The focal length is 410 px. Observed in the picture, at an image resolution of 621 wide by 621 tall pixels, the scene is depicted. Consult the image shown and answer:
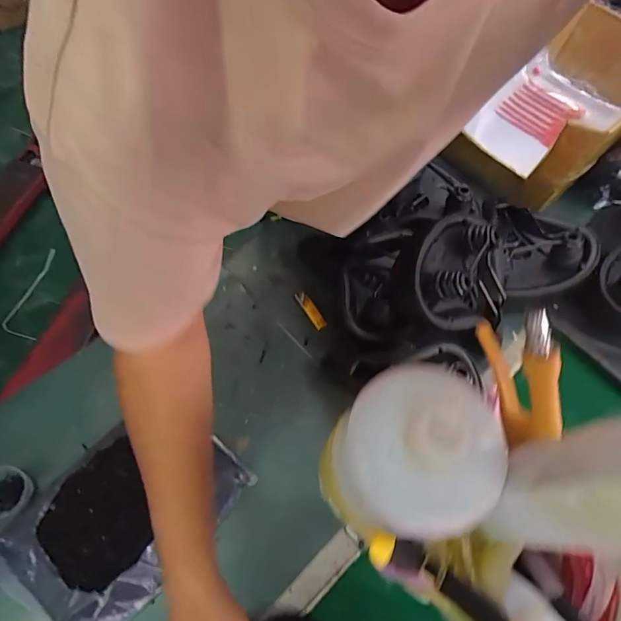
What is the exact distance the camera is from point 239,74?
199mm

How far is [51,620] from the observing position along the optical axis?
1.726ft

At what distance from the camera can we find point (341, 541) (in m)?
0.600

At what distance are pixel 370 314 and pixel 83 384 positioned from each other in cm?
48.3

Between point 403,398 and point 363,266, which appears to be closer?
point 403,398

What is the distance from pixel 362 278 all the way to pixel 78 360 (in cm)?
49.7

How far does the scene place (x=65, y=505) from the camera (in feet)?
1.898

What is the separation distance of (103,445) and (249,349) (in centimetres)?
26.2

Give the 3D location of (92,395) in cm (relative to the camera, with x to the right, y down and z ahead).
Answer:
(-36.2, 14.1, 68.7)

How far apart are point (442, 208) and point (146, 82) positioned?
0.735 metres

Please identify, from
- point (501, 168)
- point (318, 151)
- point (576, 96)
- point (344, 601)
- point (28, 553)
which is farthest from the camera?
point (576, 96)

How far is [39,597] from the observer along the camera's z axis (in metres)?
0.539

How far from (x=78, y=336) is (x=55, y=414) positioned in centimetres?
82.3

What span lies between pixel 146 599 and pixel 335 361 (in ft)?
1.409

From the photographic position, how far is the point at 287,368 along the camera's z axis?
71.7 centimetres

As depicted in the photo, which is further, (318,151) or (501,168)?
(501,168)

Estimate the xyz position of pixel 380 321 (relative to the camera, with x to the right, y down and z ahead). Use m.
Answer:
(0.116, 0.018, 0.686)

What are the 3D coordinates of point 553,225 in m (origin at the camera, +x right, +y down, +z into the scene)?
(0.465, -0.162, 0.791)

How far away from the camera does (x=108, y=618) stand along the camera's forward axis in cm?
52.7

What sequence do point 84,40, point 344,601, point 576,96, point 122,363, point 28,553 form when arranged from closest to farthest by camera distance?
point 84,40 < point 122,363 < point 28,553 < point 344,601 < point 576,96

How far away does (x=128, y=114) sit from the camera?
7.51 inches

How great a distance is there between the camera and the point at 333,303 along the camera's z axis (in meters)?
0.751
